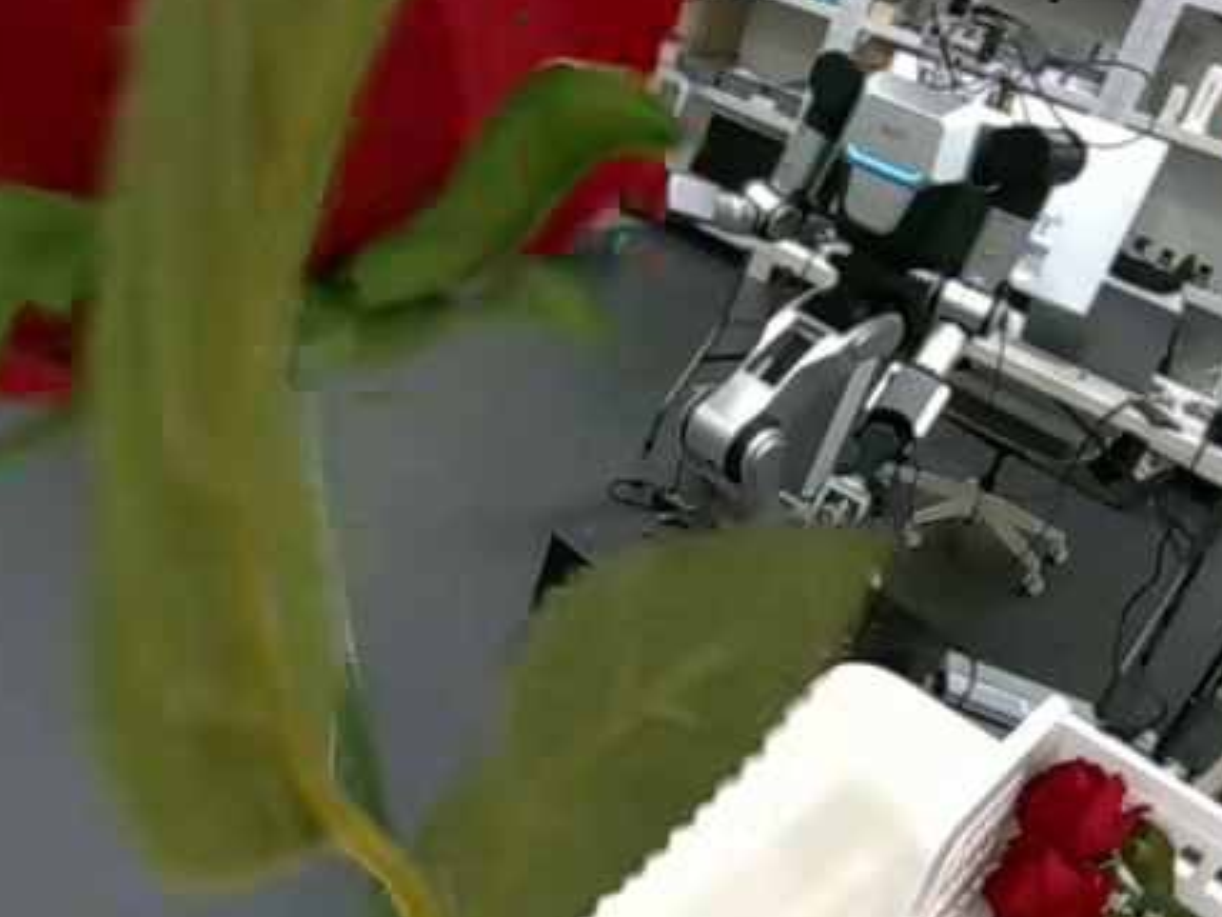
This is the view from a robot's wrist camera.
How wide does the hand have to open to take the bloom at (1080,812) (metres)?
0.067

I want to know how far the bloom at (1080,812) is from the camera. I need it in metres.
0.717

